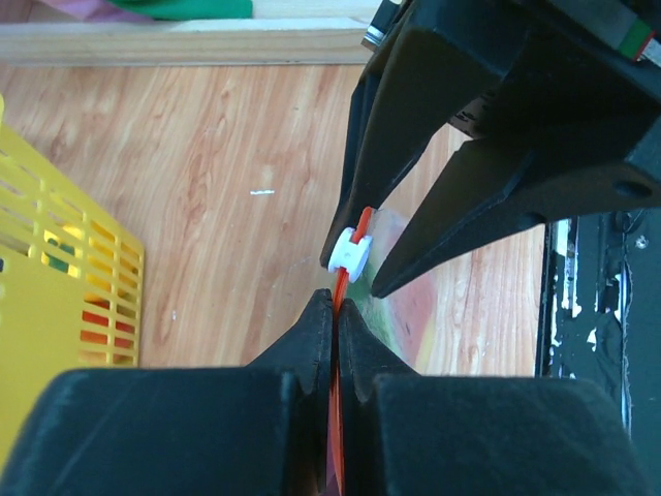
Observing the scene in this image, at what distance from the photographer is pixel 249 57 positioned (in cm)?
47.1

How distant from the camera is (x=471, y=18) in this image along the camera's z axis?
0.074 metres

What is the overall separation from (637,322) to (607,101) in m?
0.367

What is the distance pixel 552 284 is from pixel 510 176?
31.8 cm

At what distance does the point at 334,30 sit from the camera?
1.401 feet

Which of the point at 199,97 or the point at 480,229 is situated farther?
the point at 199,97

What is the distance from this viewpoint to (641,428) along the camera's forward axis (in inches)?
13.61

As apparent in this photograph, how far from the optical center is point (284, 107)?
46.4cm

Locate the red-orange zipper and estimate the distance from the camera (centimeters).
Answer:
(362, 222), 13.4 centimeters

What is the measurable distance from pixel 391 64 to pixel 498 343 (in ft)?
1.130

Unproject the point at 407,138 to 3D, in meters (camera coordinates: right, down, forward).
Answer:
(0.019, -0.030, 0.109)

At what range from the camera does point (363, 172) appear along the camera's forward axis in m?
0.126

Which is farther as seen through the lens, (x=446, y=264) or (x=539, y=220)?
(x=446, y=264)

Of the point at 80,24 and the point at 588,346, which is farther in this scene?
the point at 80,24

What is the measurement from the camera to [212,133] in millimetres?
463

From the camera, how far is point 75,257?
29.7cm

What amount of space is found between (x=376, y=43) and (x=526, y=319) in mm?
319

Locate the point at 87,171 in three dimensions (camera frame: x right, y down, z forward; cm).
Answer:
(-28.9, -9.3, 46.2)
